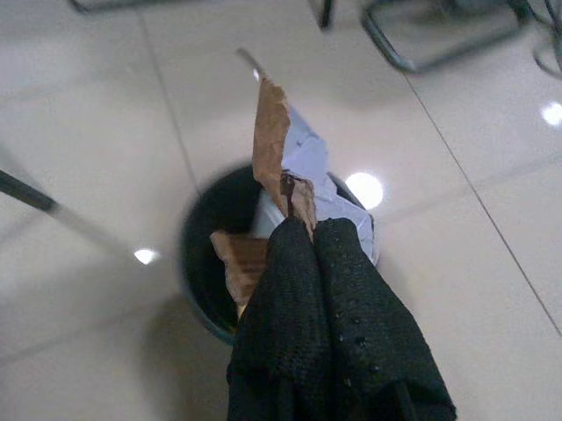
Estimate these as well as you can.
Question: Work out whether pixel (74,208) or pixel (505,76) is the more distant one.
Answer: Pixel (505,76) lies farther out.

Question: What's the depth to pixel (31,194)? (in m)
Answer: Maybe 0.622m.

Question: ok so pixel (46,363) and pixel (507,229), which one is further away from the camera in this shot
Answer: That's pixel (507,229).

